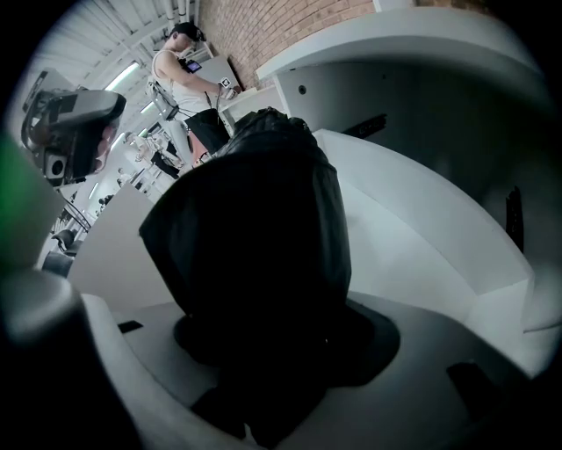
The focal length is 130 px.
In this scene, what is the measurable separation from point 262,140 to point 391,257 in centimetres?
18.8

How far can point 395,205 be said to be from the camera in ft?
0.505

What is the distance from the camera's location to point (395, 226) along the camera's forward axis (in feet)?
0.511

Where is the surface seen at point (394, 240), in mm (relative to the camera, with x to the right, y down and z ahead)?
(146, 18, 148)

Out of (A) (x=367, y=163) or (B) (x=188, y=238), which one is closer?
(B) (x=188, y=238)

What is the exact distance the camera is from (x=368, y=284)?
0.136m

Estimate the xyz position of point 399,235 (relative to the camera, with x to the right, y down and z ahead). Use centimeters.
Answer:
(15.4, 1.2, 14.8)

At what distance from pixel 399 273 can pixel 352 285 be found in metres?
0.061

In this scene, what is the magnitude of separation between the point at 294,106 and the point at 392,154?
6.56 inches

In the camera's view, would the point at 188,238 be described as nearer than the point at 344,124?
Yes

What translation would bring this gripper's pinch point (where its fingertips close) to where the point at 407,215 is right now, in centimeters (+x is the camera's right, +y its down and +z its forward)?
(17.2, -6.8, 3.6)

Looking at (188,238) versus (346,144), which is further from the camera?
(346,144)

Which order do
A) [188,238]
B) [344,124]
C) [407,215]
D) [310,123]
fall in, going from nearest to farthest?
[188,238]
[407,215]
[310,123]
[344,124]

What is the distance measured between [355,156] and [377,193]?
0.066m

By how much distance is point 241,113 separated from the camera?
1.835 ft

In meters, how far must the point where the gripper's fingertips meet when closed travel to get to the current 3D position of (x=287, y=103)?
0.255

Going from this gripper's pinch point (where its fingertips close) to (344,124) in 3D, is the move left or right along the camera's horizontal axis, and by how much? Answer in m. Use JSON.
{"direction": "right", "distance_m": 0.138}

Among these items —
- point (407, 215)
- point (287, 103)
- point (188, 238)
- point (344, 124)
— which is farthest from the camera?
point (344, 124)

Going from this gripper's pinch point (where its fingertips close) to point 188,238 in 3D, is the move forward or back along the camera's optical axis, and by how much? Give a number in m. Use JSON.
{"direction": "back", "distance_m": 0.047}

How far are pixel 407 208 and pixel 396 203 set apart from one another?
0.018 metres

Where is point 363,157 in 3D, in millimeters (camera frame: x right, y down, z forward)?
(110, -97, 160)

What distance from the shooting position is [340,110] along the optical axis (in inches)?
8.31

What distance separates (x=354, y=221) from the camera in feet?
0.602

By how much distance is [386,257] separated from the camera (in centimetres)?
14.2

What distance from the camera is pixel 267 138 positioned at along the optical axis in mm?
76

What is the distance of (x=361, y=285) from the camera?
139mm

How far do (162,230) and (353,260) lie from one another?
18.9cm
